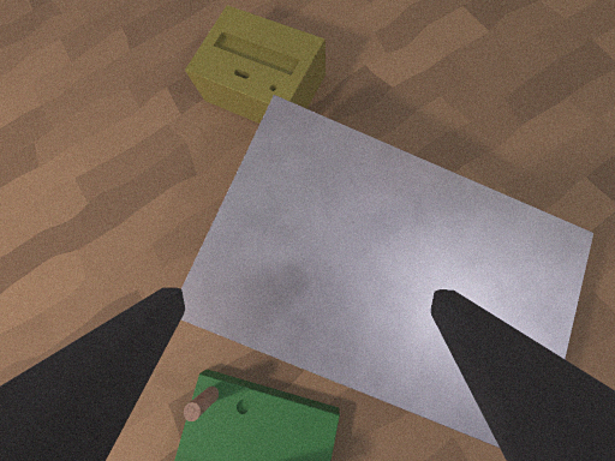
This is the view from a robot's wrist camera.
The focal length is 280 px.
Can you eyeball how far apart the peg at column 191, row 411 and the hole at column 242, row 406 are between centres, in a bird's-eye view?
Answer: ~25 mm
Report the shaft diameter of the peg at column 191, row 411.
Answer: ~11 mm
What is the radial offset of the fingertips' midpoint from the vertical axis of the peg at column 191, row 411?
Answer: ~107 mm
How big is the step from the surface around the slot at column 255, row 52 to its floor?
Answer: ~6 mm
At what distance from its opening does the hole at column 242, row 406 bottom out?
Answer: ~4 mm
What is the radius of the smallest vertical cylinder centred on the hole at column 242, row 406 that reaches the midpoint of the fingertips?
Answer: ~97 mm
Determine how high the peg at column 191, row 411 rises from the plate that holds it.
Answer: ~30 mm
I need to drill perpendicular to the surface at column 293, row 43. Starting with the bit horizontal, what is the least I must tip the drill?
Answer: ~90 deg
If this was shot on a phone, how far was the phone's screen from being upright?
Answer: ~77 deg
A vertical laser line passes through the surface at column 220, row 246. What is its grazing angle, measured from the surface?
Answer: ~80 deg
